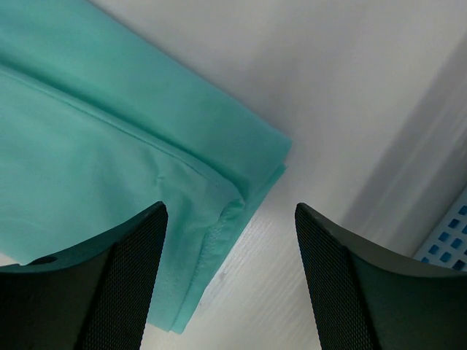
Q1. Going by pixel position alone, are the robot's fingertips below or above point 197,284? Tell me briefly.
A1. The robot's fingertips appear above point 197,284 in the picture.

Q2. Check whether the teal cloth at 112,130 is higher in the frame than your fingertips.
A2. Yes.

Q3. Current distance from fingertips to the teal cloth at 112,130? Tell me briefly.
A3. The teal cloth at 112,130 lies roughly 9.3 cm from the fingertips.

